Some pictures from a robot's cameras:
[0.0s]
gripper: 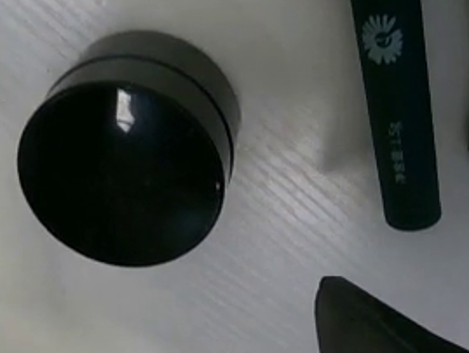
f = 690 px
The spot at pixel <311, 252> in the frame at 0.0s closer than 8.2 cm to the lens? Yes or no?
no
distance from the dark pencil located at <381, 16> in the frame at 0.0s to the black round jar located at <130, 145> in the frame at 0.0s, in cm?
~5.5 cm
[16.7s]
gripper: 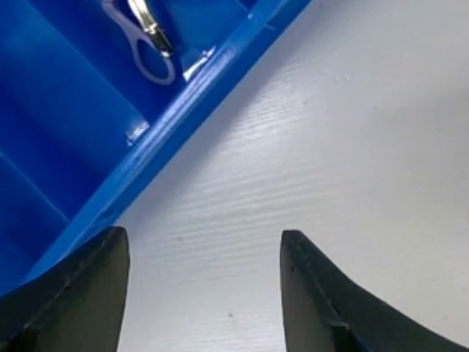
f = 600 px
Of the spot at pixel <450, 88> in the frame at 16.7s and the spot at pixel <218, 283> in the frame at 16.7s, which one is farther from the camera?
the spot at pixel <218, 283> in the frame at 16.7s
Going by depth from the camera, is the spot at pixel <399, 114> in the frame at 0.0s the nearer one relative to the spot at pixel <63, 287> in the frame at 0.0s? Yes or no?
yes
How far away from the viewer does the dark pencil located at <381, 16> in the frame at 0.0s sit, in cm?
~13.9 cm
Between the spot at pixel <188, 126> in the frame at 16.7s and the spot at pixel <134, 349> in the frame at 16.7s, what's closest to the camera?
the spot at pixel <188, 126> in the frame at 16.7s
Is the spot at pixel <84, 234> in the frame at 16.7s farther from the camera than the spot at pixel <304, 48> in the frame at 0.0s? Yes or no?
yes
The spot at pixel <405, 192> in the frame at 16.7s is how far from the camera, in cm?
~36.4 cm
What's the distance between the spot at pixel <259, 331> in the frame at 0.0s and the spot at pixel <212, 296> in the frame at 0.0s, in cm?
~1.8 cm
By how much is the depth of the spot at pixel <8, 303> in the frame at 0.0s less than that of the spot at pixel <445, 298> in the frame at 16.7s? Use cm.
16.7 cm
